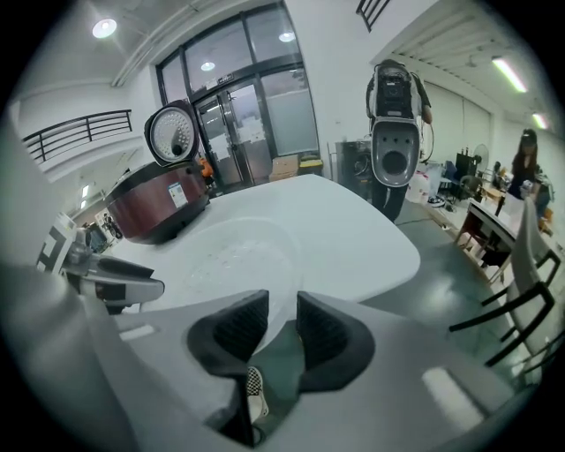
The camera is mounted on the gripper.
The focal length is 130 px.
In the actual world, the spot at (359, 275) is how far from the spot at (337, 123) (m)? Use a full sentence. From the spot at (359, 275) to the spot at (337, 123) it is 2.740 m.
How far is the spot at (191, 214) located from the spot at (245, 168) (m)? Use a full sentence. Going straight from the spot at (191, 214) to the spot at (245, 168) covers 2.910 m.
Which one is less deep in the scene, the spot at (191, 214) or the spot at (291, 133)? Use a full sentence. Between the spot at (191, 214) and the spot at (291, 133), the lens is nearest to the spot at (191, 214).
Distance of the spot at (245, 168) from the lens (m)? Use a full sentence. The range from the camera to the spot at (245, 168) is 2.881 m.
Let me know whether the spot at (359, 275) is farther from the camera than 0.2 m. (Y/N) N
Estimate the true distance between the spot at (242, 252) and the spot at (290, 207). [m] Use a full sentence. The distance separating the spot at (242, 252) and the spot at (290, 207) is roughly 0.195 m.
